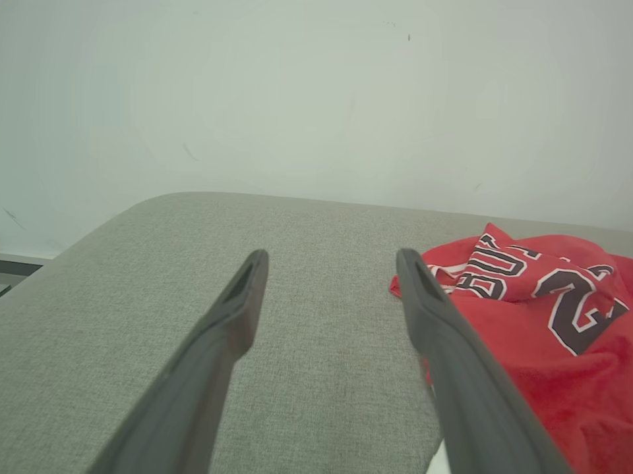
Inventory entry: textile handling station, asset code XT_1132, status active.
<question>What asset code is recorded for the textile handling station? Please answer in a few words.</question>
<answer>Asset code XT_1132</answer>
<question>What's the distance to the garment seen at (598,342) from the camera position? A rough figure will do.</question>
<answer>20 cm</answer>
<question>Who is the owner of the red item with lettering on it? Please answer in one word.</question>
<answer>Unknown</answer>
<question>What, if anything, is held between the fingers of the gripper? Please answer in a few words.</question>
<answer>Nothing; the gripper is empty.</answer>
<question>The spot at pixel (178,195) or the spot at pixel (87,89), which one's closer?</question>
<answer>The spot at pixel (178,195)</answer>
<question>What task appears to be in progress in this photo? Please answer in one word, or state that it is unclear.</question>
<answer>Unclear</answer>
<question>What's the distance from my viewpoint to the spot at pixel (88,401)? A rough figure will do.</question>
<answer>20 cm</answer>
